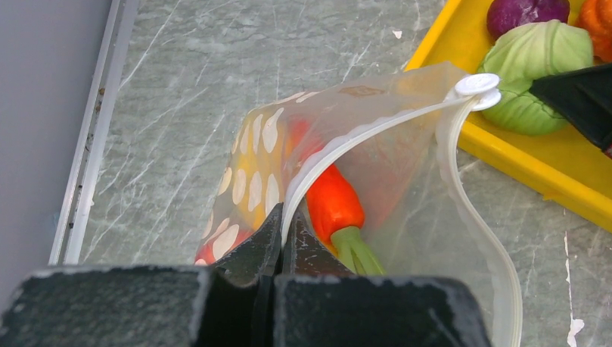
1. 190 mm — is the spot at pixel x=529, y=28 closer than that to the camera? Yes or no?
no
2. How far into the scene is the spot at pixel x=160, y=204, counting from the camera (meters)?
0.35 m
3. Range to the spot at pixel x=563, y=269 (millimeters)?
327 mm
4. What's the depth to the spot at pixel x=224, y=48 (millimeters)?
388 mm
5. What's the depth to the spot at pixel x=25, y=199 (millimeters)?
340 mm
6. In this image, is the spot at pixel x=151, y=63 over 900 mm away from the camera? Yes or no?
no
